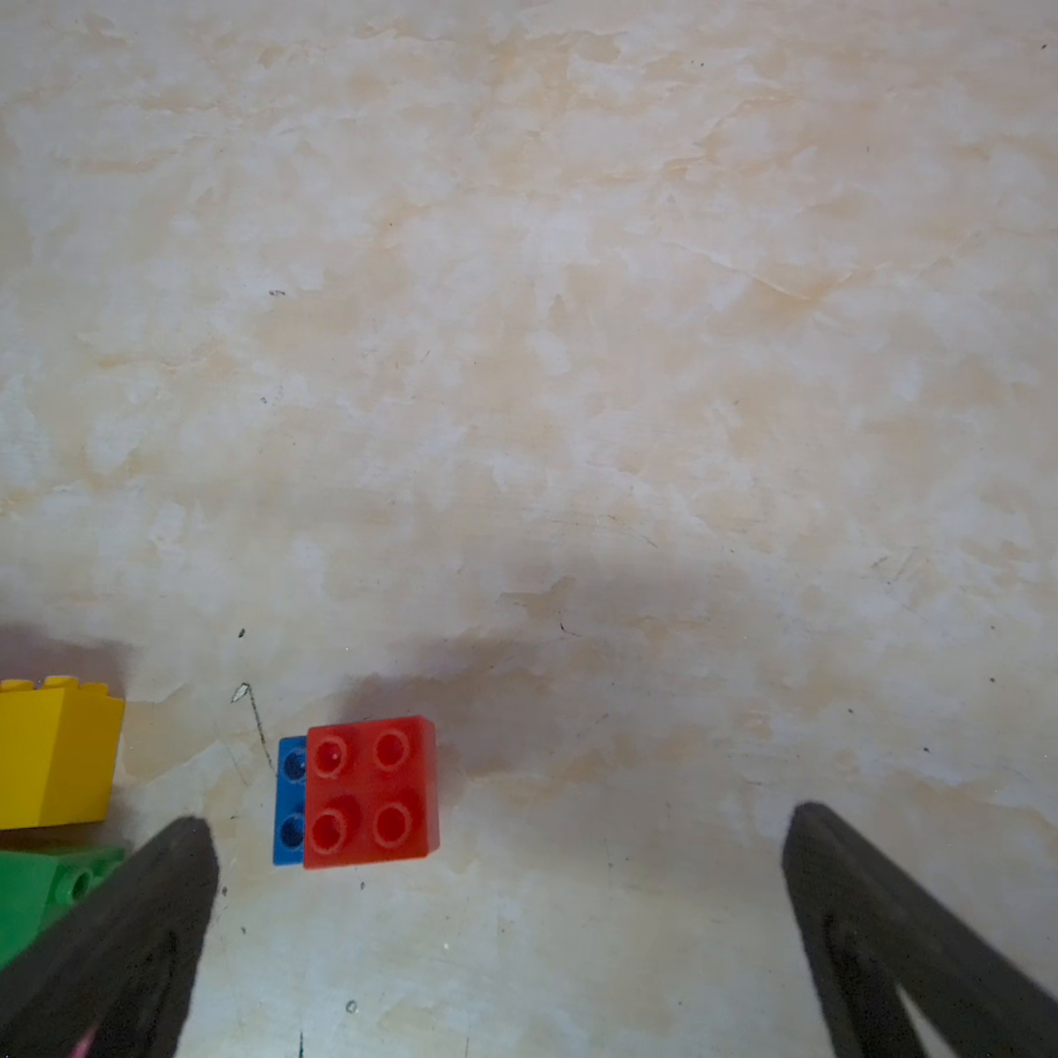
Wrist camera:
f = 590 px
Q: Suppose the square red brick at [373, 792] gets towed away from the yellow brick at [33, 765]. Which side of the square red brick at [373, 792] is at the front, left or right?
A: Right
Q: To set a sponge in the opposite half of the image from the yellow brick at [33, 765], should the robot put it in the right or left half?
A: Right
